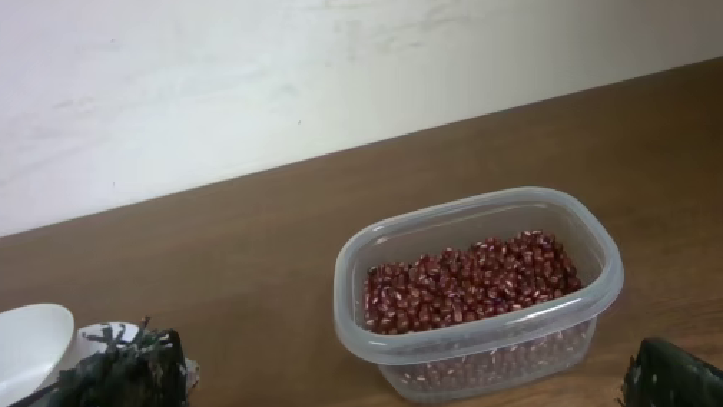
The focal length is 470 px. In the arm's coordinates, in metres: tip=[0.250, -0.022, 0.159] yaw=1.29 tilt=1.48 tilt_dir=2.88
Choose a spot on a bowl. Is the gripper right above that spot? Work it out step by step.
Bowl: pixel (476, 358)
Spot straight below the gripper: below the image
Offset right in the image ≈ 0.006 m
Offset up in the image ≈ 0.104 m
Image right, in the arm's axes = (cos(yaw), sin(yaw)) = (cos(1.29), sin(1.29)) = (0.277, 0.961)
Image up, in the arm's axes = (-sin(yaw), cos(yaw)) = (-0.961, 0.277)
Move = offset right · image right + offset up · image up = 0.006 · (0.277, 0.961) + 0.104 · (-0.961, 0.277) = (-0.098, 0.035) m
Goal = tip + move = (0.250, -0.022) + (-0.098, 0.035) = (0.152, 0.013) m
Distance to move = √((-0.098)² + 0.035²) = 0.104 m
Lined up (within 0.02 m)? 0.104 ≥ 0.02, so no
